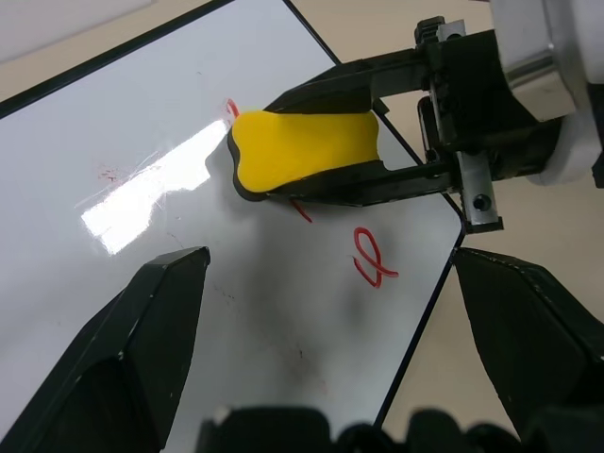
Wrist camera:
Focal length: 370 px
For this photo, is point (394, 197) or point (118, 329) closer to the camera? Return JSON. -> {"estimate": "point (118, 329)"}
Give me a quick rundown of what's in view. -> A robot gripper is holding a yellow eraser over a whiteboard with a black edge. There are some red marker strokes on the board and a bright patch of glare. Dark gripper fingers show at the left and right edges, and the surface beyond the board is beige.
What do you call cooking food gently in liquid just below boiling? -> Simmering
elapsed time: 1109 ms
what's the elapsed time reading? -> 1109 ms
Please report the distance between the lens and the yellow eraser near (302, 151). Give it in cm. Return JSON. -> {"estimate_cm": 15.6}
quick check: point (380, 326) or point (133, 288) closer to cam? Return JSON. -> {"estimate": "point (133, 288)"}
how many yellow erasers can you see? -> Just one
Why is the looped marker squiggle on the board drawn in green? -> It isn't green, the looped squiggle is red.
